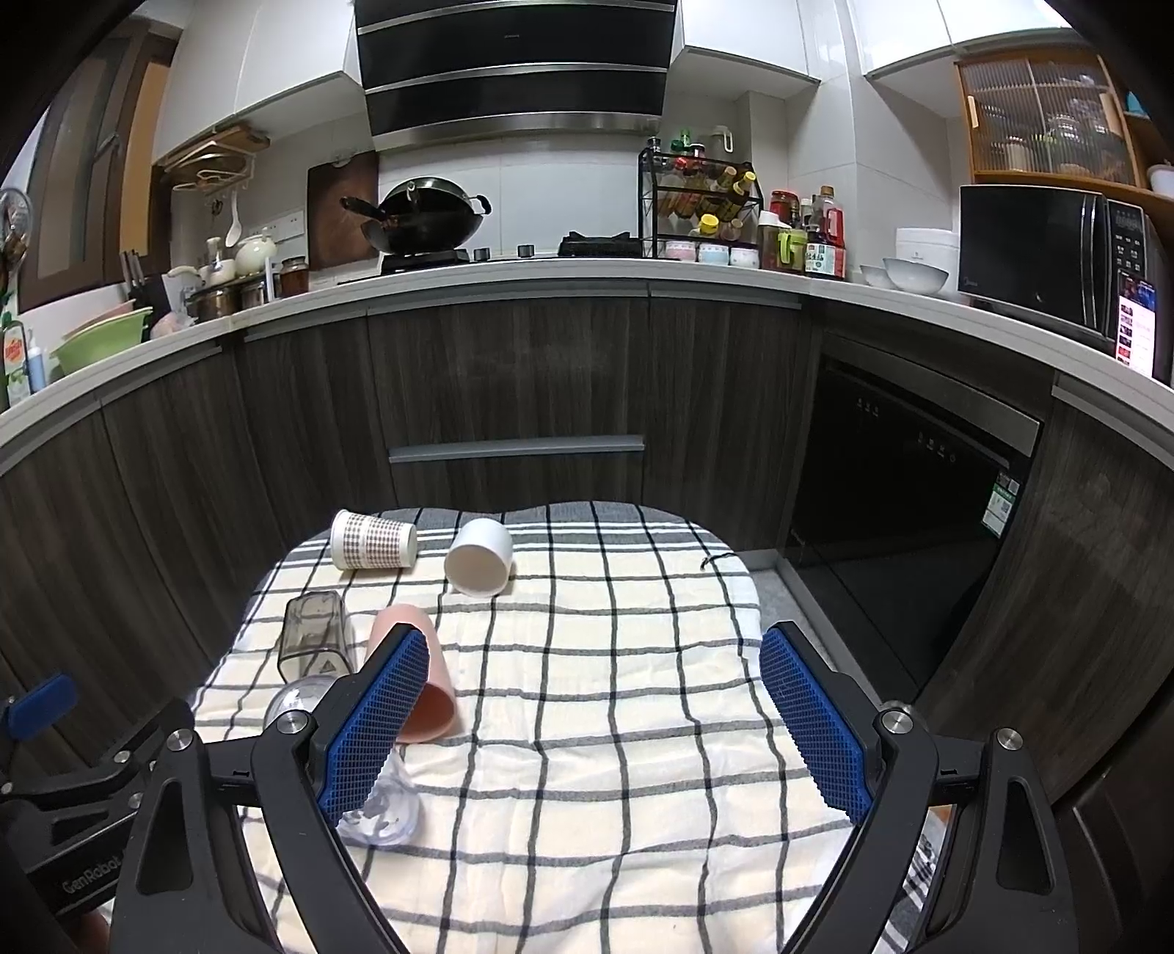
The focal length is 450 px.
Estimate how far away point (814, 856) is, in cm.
20.7
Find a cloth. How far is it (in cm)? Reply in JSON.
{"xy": [617, 789], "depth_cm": 27.3}
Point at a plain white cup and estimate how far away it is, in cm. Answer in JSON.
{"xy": [478, 561], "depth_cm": 44.2}
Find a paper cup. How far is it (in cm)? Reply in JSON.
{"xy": [365, 541], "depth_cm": 46.5}
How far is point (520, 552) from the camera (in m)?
0.533
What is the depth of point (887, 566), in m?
0.727
